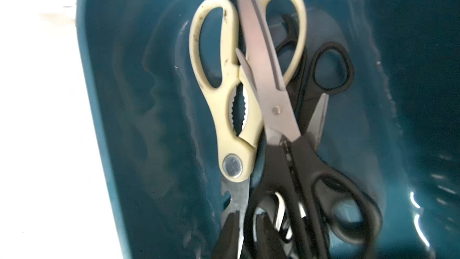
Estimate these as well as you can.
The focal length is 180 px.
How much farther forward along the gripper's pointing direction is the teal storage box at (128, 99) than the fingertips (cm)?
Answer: 2.9 cm
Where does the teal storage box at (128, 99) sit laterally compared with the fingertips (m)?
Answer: 0.065 m to the left
